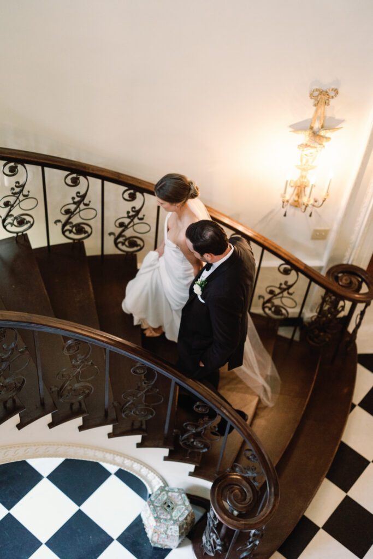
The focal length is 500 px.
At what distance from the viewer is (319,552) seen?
11.5 ft

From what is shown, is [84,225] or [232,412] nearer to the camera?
[232,412]

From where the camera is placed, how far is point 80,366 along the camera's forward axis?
286 cm

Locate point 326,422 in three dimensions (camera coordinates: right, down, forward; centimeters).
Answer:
(114, 117, 406)

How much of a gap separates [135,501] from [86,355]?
5.75 feet

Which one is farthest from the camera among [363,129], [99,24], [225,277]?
[363,129]

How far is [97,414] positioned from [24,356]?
0.58 m

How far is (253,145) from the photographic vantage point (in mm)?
4070

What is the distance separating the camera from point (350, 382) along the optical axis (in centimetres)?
432

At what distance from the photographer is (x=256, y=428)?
383 cm

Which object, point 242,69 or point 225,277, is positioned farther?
point 242,69

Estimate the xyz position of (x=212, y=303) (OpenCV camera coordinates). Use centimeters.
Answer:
(14, 14, 279)

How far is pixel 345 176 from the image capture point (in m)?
4.30

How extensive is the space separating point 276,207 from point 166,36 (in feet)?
5.69

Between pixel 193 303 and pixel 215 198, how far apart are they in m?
1.61

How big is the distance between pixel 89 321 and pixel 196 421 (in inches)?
40.8

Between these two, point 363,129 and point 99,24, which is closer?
point 99,24

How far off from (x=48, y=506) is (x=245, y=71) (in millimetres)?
3616

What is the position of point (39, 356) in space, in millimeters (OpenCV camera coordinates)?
(-801, 420, 2713)

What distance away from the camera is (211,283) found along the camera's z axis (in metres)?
2.81

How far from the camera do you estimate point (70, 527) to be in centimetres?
377

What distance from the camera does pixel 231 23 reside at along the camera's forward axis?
3422mm

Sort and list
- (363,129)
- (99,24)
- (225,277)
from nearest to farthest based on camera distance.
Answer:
1. (225,277)
2. (99,24)
3. (363,129)
